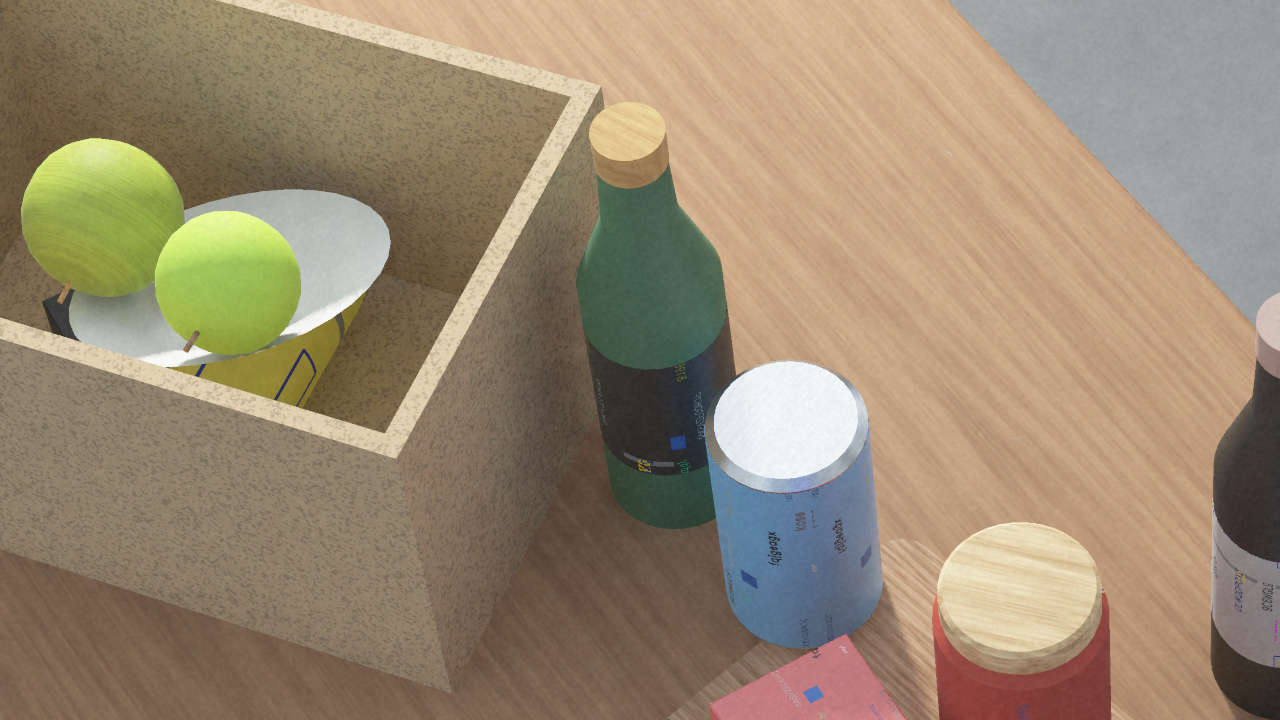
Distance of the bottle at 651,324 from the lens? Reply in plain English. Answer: The bottle at 651,324 has a depth from the camera of 1.80 meters.
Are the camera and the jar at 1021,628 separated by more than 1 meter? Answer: Yes
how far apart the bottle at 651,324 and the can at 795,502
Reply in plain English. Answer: A straight line from the bottle at 651,324 to the can at 795,502 would be 0.09 meters long.
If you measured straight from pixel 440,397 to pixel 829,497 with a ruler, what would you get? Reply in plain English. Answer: The straight-line distance between pixel 440,397 and pixel 829,497 is 0.16 meters.
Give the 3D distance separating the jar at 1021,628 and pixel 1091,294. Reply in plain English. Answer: The Euclidean distance from the jar at 1021,628 to pixel 1091,294 measures 0.30 meters.
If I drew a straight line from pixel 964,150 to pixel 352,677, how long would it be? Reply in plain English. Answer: Taking depth into account, pixel 964,150 and pixel 352,677 are 0.38 meters apart.
